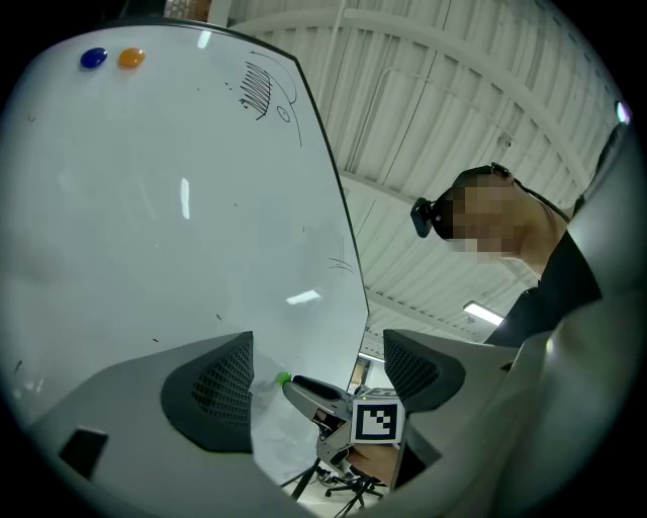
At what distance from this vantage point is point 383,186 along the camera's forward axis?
1.412 m

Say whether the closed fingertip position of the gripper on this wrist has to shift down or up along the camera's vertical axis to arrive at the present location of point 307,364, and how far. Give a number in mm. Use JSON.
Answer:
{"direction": "down", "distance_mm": 193}

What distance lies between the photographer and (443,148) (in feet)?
3.151

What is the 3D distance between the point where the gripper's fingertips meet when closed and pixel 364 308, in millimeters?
756

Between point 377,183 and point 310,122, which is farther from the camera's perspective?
point 377,183

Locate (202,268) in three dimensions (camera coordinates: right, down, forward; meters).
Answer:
(-0.124, 0.011, 0.135)

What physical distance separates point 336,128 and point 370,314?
330.0 cm

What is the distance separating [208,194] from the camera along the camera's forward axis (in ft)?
0.447

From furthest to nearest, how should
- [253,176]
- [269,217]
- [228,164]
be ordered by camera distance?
[269,217] > [253,176] > [228,164]

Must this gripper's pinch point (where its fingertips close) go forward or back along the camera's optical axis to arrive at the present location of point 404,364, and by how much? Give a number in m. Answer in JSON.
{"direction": "back", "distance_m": 0.049}

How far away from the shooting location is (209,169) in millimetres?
133

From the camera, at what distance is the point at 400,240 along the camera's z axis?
1.780 metres

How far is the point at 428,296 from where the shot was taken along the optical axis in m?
2.238

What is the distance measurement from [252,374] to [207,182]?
0.184 metres

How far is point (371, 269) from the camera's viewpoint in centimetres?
232.3

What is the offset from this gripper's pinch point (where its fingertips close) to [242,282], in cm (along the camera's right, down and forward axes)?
(-10.9, -2.3, 6.8)

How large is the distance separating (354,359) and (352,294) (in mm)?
395

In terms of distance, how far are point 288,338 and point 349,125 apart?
5.399 feet

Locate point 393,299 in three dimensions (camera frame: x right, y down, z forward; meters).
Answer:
(1.329, 0.778, 2.648)

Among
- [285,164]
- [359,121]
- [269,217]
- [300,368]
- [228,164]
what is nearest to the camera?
[228,164]

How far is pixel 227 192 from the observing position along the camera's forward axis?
15.6 cm

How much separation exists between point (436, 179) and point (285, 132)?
1.574m

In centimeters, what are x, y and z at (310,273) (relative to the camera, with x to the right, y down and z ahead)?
(-2.5, 3.2, 31.9)

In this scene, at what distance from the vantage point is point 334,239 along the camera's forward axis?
423mm

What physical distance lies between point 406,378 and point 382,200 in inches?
62.08

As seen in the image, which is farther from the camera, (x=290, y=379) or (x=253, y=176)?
(x=290, y=379)

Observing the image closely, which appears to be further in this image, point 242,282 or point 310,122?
point 310,122
